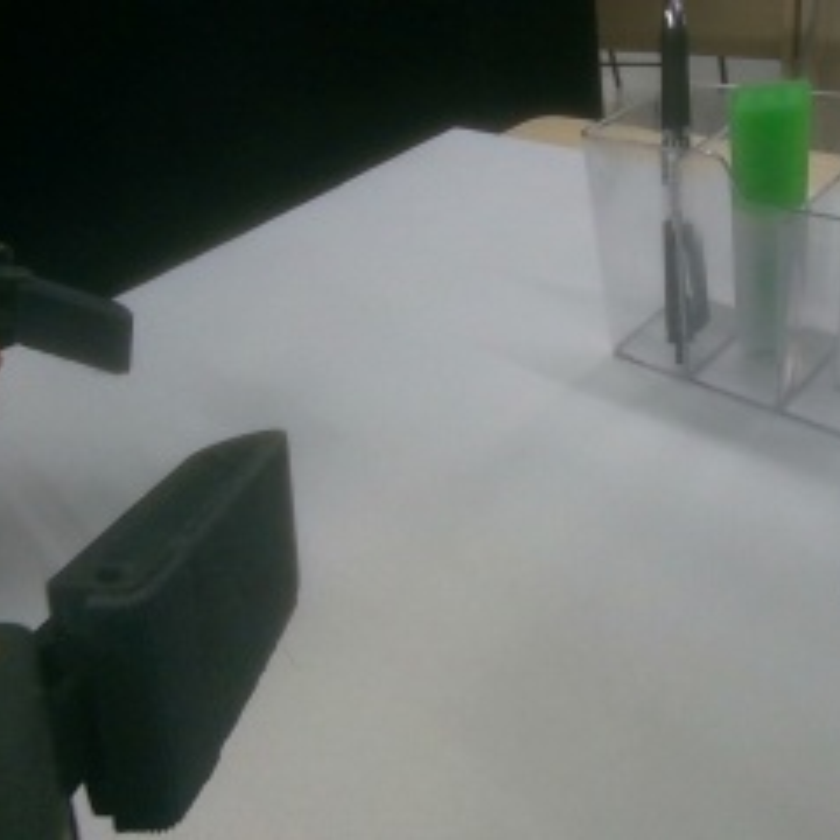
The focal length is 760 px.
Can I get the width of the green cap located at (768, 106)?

Close to 2.2 centimeters.

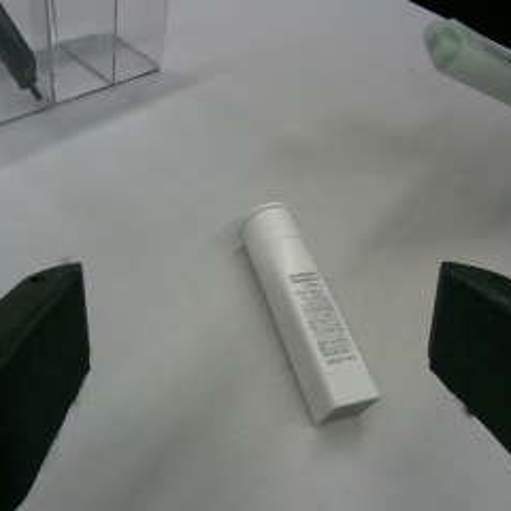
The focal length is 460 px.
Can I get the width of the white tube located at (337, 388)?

Close to 2.3 centimeters.

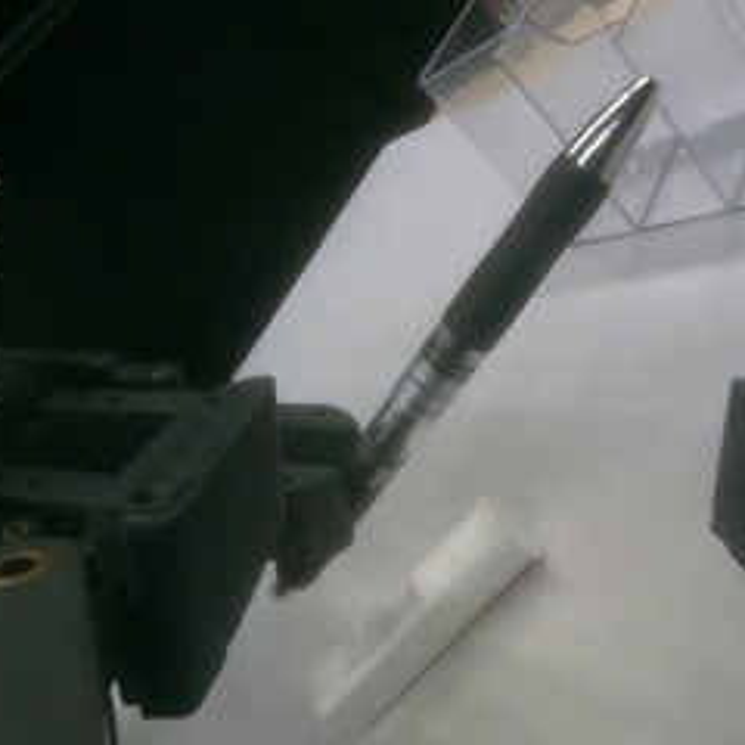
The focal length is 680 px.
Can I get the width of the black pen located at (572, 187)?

Close to 1.1 centimeters.

